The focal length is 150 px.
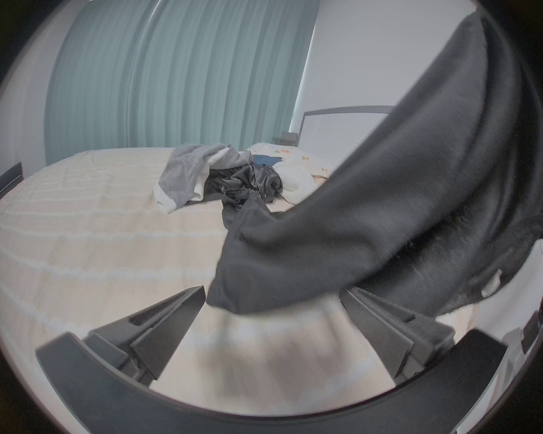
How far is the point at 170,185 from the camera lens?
0.272m

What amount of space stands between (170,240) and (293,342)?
209 mm

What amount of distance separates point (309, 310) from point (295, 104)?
179.2cm

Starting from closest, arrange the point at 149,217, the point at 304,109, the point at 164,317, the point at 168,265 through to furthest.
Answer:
the point at 164,317
the point at 168,265
the point at 149,217
the point at 304,109

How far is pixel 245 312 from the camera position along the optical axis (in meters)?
0.129

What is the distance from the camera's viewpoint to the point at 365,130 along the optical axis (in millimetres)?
587

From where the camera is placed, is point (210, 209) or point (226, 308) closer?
point (226, 308)

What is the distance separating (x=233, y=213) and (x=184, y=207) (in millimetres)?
108

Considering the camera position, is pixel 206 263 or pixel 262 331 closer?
pixel 262 331

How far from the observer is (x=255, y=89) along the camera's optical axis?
116.4 cm

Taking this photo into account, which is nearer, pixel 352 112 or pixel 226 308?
pixel 226 308

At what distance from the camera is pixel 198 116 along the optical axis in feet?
3.784

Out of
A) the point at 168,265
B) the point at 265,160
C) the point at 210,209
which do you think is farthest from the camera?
the point at 265,160

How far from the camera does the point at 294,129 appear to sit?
1357 mm

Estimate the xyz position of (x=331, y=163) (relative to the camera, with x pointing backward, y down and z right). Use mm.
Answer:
(-831, -325, 372)

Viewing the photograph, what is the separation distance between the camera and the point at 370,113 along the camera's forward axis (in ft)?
1.779

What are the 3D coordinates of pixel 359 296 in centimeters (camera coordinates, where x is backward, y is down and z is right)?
(-7.1, 4.7, 5.2)

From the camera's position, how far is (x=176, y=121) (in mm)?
1104

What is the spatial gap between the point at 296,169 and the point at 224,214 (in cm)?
24.1

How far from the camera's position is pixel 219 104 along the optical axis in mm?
1153

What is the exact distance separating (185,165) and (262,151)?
69.0 centimetres

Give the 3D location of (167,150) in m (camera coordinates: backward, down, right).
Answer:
(-0.820, -0.452, -0.703)

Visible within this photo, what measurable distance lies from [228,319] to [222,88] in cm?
167.4
